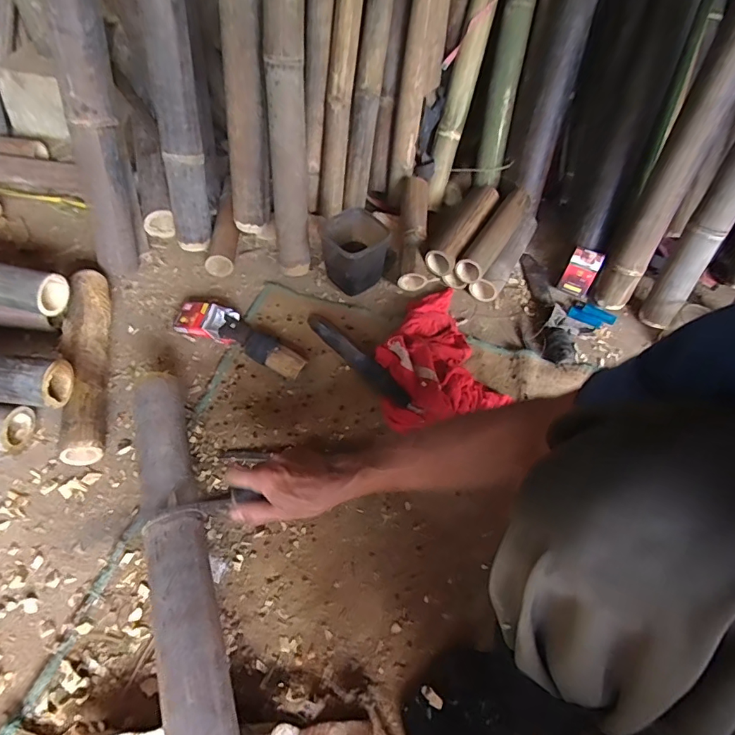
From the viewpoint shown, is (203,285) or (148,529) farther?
(203,285)

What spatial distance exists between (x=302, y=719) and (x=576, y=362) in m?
0.695

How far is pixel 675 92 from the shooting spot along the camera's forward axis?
0.973 m

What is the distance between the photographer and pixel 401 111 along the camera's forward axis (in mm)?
989

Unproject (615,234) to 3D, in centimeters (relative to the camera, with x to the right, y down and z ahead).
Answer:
(48.3, -26.0, 90.6)

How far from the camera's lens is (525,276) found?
3.234ft

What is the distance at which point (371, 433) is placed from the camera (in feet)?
2.486

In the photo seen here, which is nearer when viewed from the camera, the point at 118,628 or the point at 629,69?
the point at 118,628

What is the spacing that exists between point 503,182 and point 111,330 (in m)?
0.868

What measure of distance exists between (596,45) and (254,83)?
2.126 ft

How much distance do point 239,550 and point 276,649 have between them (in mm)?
133

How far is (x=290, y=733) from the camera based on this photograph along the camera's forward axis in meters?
0.507

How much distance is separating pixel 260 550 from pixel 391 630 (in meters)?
0.202

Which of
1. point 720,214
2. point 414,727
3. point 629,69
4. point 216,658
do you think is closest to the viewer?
point 216,658

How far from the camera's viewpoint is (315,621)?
1.951 feet

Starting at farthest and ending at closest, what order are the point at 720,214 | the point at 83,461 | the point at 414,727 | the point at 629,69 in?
1. the point at 629,69
2. the point at 720,214
3. the point at 83,461
4. the point at 414,727

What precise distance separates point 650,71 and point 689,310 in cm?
48.7

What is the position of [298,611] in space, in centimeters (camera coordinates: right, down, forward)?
(-8.9, 31.6, 60.0)

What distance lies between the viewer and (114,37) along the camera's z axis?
110.4 cm

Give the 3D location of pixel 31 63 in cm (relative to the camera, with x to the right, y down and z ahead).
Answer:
(-79.8, -72.1, 110.2)

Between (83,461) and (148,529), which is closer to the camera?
(148,529)

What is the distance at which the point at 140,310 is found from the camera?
860 mm

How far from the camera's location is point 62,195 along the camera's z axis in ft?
3.293
